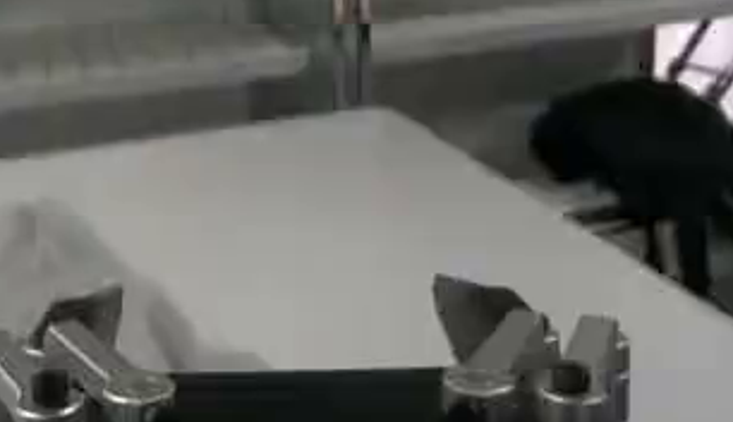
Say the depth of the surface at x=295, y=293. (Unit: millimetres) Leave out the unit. 472
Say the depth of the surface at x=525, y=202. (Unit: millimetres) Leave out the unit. 587
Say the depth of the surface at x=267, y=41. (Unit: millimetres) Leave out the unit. 1395
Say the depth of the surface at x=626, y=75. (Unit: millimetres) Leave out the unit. 2013
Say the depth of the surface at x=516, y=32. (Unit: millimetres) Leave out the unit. 1466
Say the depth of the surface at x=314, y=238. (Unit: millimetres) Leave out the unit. 540
